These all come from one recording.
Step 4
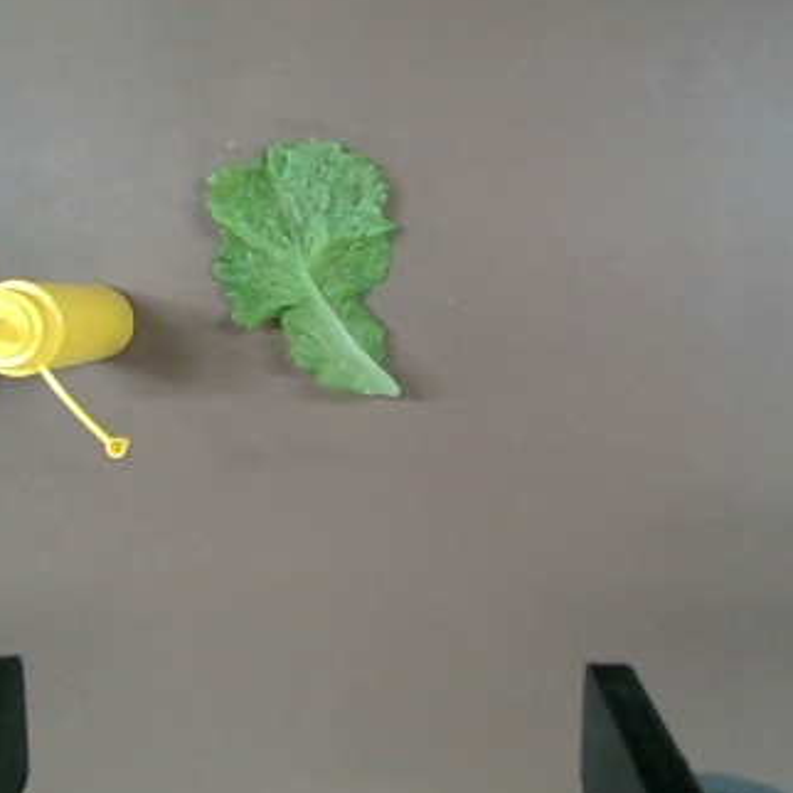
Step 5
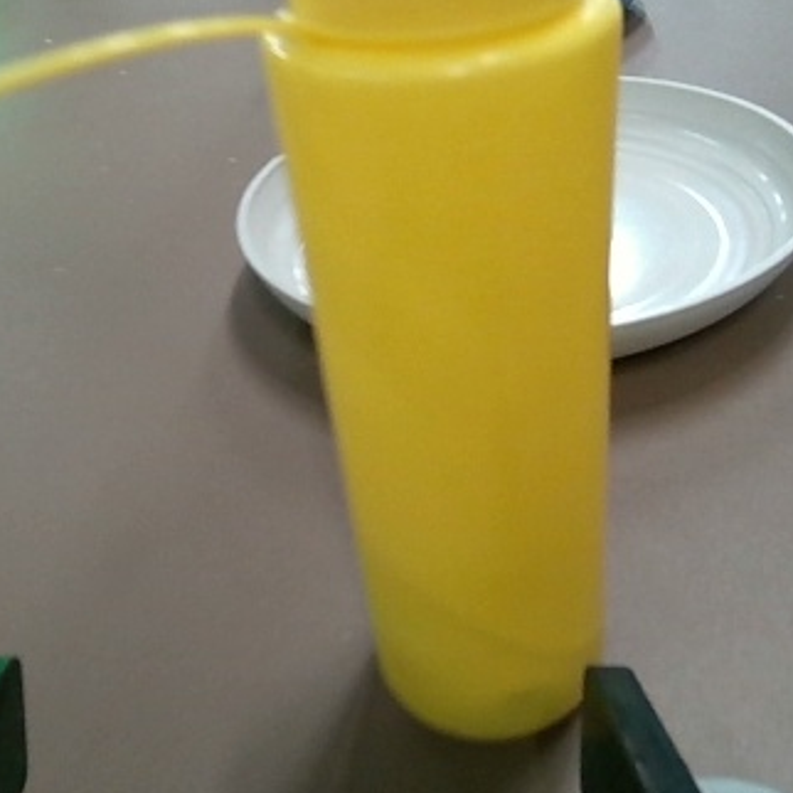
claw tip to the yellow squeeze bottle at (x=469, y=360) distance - 2.7 inches
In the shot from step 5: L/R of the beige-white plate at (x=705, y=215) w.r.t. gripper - right
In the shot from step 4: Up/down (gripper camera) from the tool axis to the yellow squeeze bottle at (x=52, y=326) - up
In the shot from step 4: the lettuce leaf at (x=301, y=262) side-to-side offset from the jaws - left 1.2 inches
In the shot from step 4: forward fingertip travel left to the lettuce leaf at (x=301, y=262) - 16.7 inches
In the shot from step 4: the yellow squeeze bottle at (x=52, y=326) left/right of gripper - left
